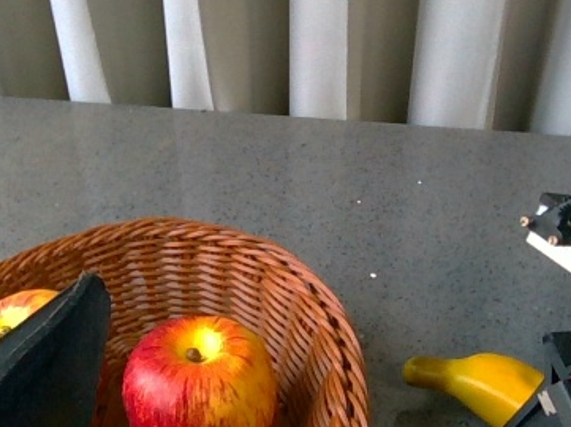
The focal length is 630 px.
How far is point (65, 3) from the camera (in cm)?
64.3
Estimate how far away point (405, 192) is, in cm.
57.5
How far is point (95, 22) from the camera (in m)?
0.653
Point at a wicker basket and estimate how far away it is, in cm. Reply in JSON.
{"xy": [163, 266], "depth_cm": 40.4}
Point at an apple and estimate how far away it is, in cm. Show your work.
Pixel: (198, 375)
Opposite edges: (122, 396), (276, 396)
Apparent span = 276 - 122 = 154 px
Actual span ≈ 7.2 cm
Distance from the camera = focal length * actual span / apparent span = 630 * 7.2 / 154 = 29.5 cm
